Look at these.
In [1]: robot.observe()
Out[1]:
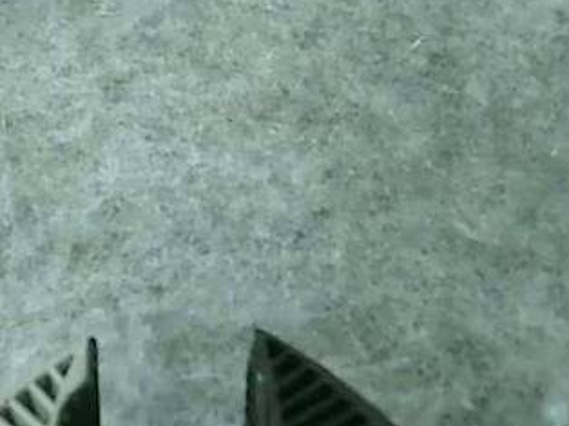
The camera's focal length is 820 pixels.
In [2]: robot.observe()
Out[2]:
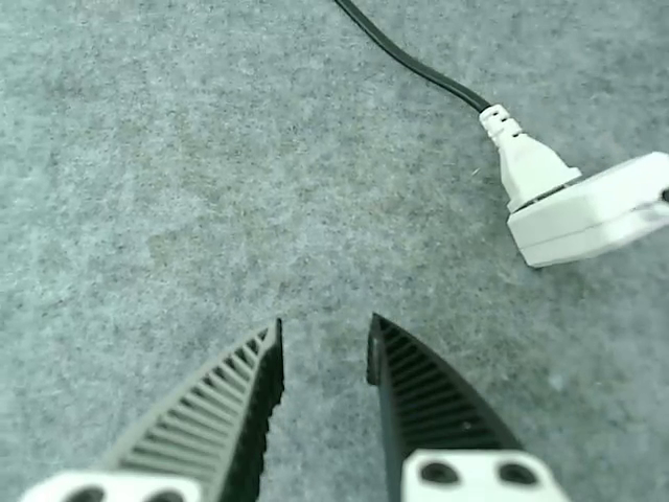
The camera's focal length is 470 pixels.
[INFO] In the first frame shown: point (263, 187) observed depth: 178 mm
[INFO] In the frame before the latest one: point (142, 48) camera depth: 181 mm
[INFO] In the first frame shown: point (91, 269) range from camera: 171 mm
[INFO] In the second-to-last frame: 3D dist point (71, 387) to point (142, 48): 91 mm
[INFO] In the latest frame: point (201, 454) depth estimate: 83 mm
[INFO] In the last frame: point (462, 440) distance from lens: 78 mm
